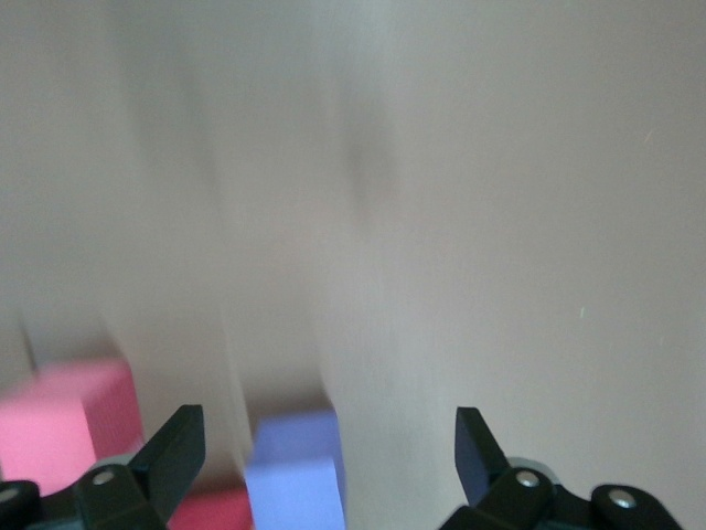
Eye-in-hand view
Suppose a detector swapped the horizontal pixel positions of the purple block at column 295, row 475 and the pink cube at column 70, row 419, with x growing rightward. Would the x-value it gives the pink cube at column 70, row 419 be too large or too small?
A. too large
B. too small

A. too large

Turn this picture upside down. Is the pink cube at column 70, row 419 then on the right or left of the purple block at column 295, row 475?
A. left
B. right

B. right

